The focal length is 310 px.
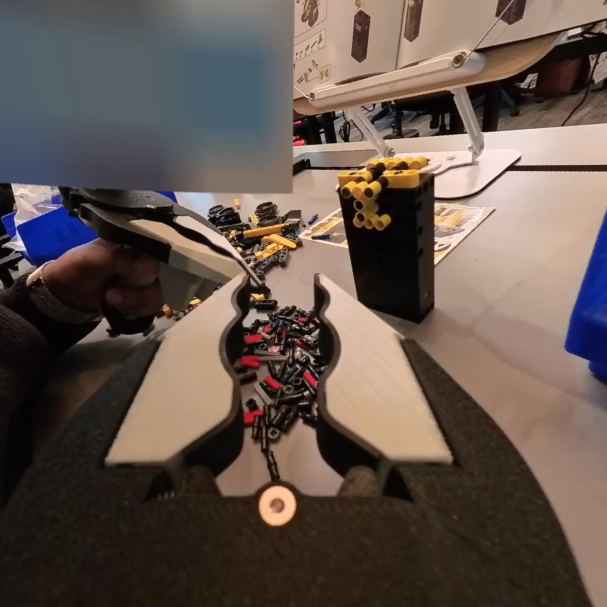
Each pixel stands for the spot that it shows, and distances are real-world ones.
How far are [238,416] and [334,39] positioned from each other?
473mm

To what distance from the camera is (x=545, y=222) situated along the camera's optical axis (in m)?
0.311

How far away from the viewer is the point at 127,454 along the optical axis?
0.202 ft

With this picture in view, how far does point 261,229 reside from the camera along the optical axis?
0.440 meters

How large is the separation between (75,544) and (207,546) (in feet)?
0.071

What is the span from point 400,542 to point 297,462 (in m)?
0.143

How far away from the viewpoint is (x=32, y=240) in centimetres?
48.2

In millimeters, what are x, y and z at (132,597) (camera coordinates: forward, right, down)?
(41, -23, 40)

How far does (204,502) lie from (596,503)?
0.561 feet

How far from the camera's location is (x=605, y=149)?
15.76 inches

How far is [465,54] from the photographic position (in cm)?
30.1

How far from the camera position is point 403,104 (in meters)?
2.314

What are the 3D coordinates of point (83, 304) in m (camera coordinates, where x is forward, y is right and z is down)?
(0.269, -0.198, 0.001)

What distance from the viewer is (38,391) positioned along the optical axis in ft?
0.946

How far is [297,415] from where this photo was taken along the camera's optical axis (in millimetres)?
204

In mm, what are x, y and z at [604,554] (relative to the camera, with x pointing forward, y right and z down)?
(125, 114, 96)

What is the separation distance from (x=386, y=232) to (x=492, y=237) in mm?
160
